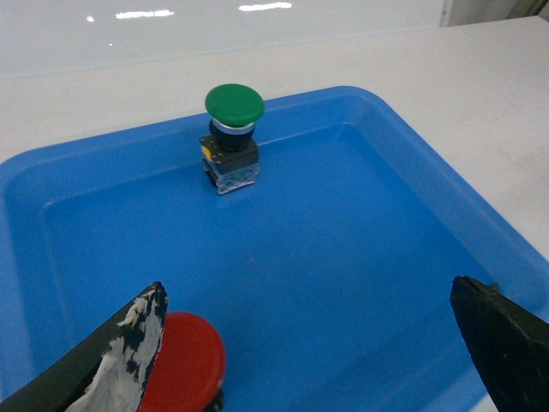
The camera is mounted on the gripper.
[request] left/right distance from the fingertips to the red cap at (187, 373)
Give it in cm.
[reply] 4.4 centimeters to the left
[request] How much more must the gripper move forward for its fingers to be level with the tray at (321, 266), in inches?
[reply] 4.9 inches
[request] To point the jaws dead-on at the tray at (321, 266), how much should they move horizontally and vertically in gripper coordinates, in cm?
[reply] 2.1 centimeters to the right, 9.2 centimeters down
